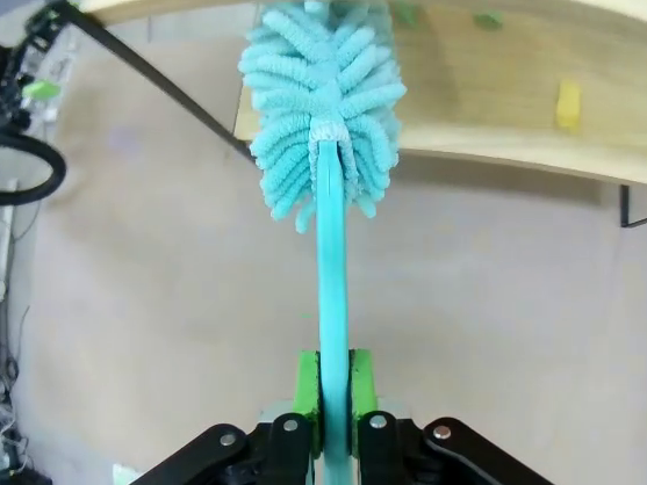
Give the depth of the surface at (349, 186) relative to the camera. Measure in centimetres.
14.5 centimeters.
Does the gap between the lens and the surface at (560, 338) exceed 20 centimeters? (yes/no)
Yes.
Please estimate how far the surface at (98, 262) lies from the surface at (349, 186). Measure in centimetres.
51.5 centimeters.
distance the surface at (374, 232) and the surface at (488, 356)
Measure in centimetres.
17.7 centimeters.
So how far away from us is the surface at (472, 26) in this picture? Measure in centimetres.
27.4 centimeters.
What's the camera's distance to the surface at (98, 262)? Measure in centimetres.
54.0 centimeters.
